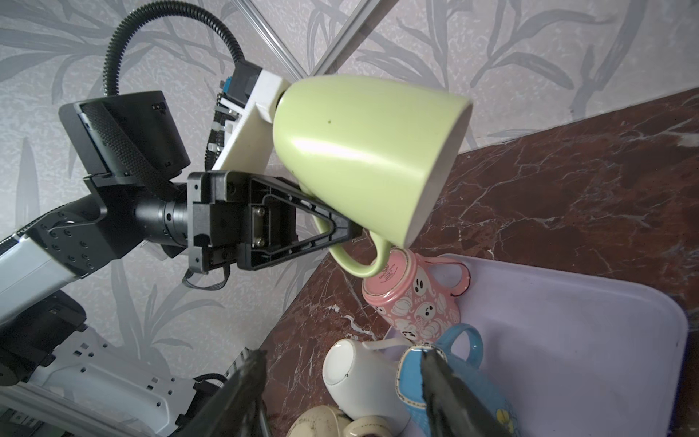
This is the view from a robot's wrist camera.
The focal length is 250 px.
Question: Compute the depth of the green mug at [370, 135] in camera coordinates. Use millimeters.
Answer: I'd estimate 118 mm.

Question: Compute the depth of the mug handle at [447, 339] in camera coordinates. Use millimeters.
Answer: I'd estimate 246 mm.

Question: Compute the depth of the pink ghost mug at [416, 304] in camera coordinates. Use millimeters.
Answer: I'd estimate 297 mm.

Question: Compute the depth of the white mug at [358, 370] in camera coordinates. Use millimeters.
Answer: I'd estimate 279 mm.

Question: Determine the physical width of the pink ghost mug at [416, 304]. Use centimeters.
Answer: Probably around 13.2 cm.

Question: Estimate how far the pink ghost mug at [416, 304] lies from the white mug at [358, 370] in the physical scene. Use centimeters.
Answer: About 9.8 cm apart.

